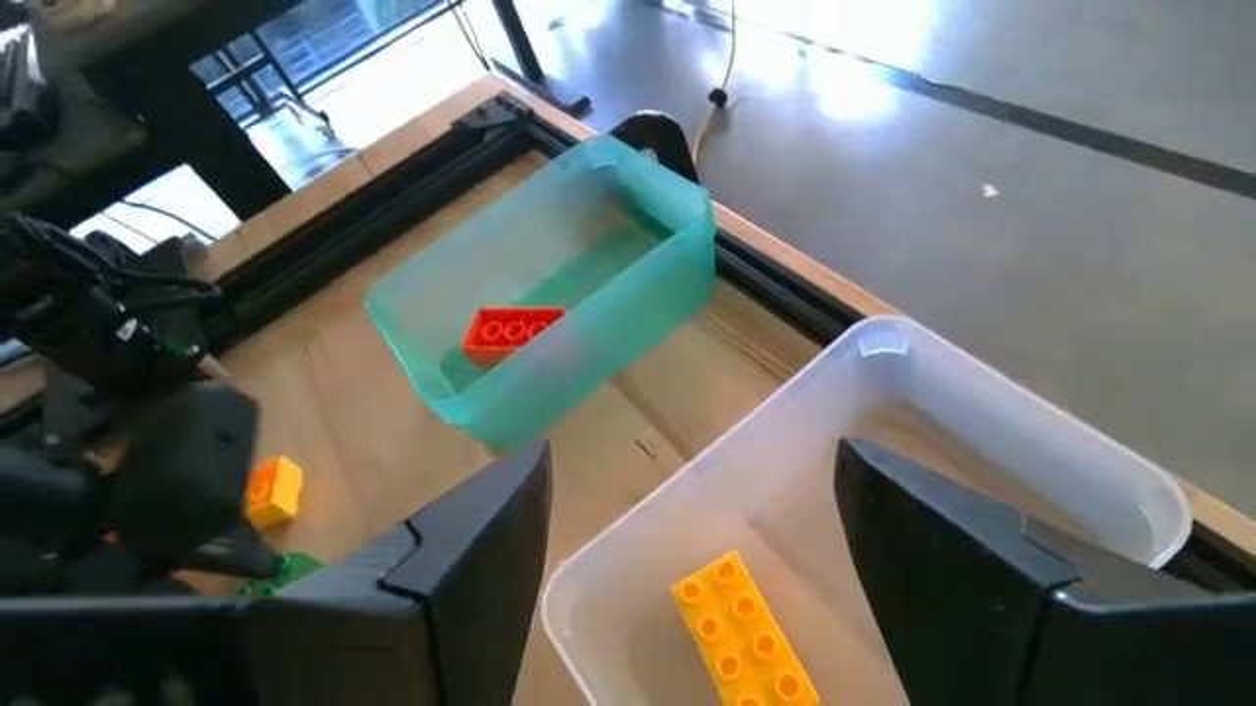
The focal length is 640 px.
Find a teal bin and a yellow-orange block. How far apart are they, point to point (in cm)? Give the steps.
Teal bin: pixel (591, 244), depth ~ 45.0 cm
Yellow-orange block: pixel (760, 677), depth ~ 23.3 cm
Gap in the image plane ~ 21.1 cm
Depth gap = 45.0 - 23.3 = 21.7 cm
Straight-line distance = sqrt(gap in the image plane**2 + depth gap**2) = sqrt(21.1**2 + 21.7**2) = 30.3 cm
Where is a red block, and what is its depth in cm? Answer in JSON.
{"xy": [503, 326], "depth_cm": 40.6}
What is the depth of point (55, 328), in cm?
42.1
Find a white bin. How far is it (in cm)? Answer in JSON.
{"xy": [891, 389], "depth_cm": 29.3}
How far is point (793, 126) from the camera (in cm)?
188.5
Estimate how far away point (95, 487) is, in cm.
23.6
